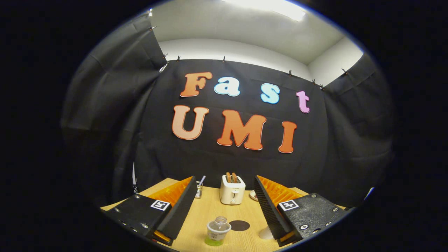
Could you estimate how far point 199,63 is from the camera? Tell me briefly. Close to 1.006 m.
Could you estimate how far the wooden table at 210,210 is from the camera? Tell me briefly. Close to 0.413 m.
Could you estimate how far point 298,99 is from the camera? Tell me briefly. Close to 0.935 m.
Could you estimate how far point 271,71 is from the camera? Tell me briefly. Close to 1.029 m.
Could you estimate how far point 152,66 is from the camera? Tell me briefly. Close to 0.787 m.
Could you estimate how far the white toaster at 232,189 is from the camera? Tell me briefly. Close to 0.502 m.
